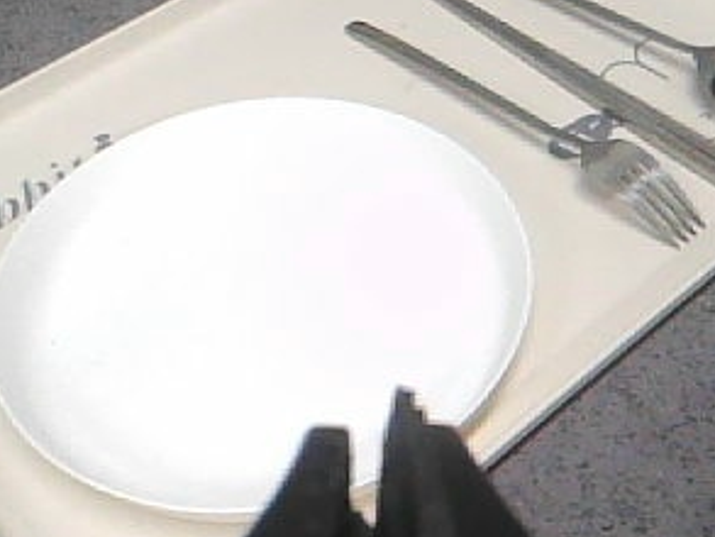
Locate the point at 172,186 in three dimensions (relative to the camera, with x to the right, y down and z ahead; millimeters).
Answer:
(-70, -31, 455)

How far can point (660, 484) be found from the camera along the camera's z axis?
361mm

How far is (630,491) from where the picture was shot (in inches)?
14.17

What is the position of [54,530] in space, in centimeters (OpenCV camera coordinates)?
(-9.1, 7.9, 36.5)

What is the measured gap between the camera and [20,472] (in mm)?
381

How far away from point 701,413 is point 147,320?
18.7 cm

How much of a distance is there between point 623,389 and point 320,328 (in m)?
0.102

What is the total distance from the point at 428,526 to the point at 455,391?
0.934 ft

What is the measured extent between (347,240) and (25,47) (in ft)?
0.661

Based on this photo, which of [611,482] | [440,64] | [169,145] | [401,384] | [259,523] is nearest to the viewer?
[259,523]

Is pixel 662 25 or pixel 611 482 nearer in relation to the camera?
pixel 611 482

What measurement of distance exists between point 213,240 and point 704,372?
7.02 inches

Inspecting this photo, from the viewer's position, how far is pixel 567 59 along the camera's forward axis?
49.6 centimetres

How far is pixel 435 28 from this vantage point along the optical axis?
521 millimetres

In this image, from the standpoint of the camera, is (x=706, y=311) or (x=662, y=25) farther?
(x=662, y=25)

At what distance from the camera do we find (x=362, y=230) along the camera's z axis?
435mm

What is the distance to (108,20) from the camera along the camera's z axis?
0.549 meters

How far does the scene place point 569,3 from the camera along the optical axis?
52.1 centimetres

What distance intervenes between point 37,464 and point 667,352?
0.206 metres

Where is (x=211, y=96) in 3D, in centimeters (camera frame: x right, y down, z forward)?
(-6.1, -7.2, 50.1)

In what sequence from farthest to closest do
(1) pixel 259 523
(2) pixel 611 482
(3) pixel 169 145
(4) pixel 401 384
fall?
1. (3) pixel 169 145
2. (4) pixel 401 384
3. (2) pixel 611 482
4. (1) pixel 259 523

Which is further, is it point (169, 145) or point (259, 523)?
point (169, 145)

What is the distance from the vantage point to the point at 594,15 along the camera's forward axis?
1.688 ft
